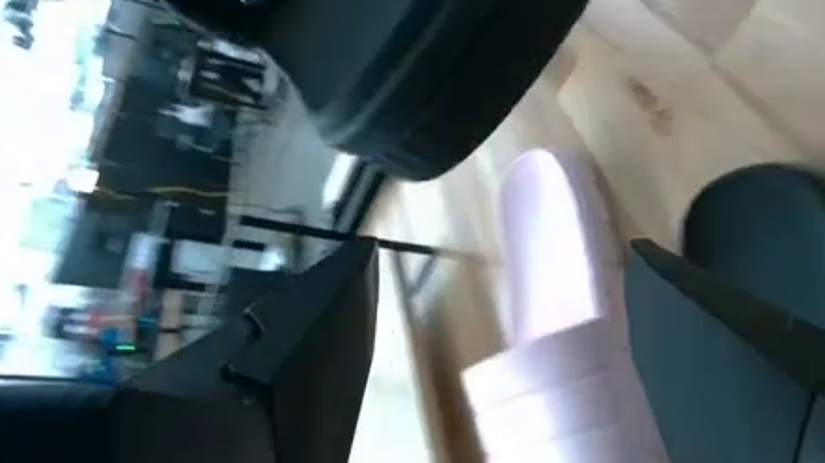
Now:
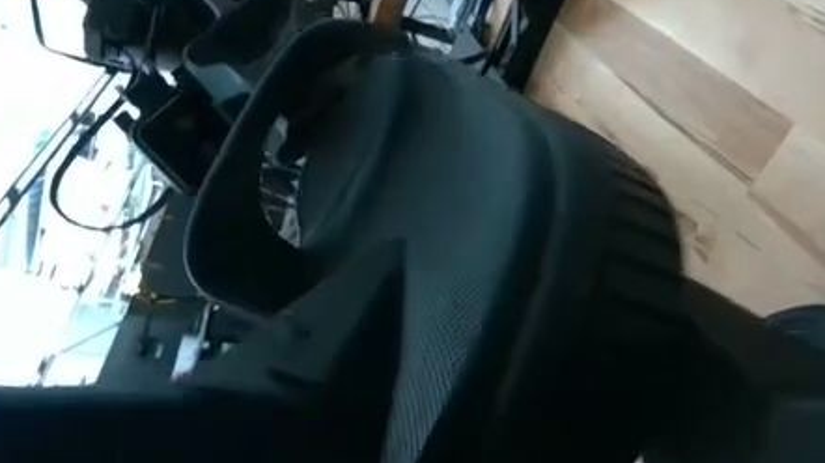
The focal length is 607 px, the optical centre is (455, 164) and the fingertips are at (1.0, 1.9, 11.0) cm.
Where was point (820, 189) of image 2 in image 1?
[780, 58]
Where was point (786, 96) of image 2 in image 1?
out of view
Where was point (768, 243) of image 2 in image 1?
[722, 112]
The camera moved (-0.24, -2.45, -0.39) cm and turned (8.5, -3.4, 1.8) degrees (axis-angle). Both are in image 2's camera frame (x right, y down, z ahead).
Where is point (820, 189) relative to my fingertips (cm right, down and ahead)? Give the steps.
In image 1: (780, 58)
Lens distortion: small
With the camera's turn undone = (780, 58) rotated by (-8.5, 3.4, -1.8) degrees = (820, 136)
Shift in y = 136 − 189 = -53 px
Pixels from centre = 136 − 164 = -28 px
Depth = (focal length × move down − pixels from centre × move ahead) / shift = (607 × (-2.45) − (-28) × (-0.39)) / (-53) = (-1487.15 − 10.92) / (-53) = -1498.07 / (-53) = 28.3 cm
Right of the camera ≈ 17.2 cm
Down from the camera ≈ 1.2 cm
Offset = (right, down, depth) − fingertips = (17.2, 1.2, 28.3) − (1.0, 1.9, 11.0) = (16.2, -0.7, 17.3) cm
Is that point where the fingertips would close? no
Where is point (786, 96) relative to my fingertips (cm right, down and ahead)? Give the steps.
In image 1: out of view, so can't triangulate
Estimated depth ≈ 31.1 cm
Right of the camera = (x − centre x) × depth / focal length = (786 − 455) × 31.1 / 607 = 17.0 cm
Down from the camera = (y − centre y) × depth / focal length = (96 − 164) × 31.1 / 607 = -3.5 cm
Offset = (right, down, depth) − fingertips = (17.0, -3.5, 31.1) − (1.0, 1.9, 11.0) = (16.0, -5.4, 20.1) cm
Is that point where the fingertips would close? no
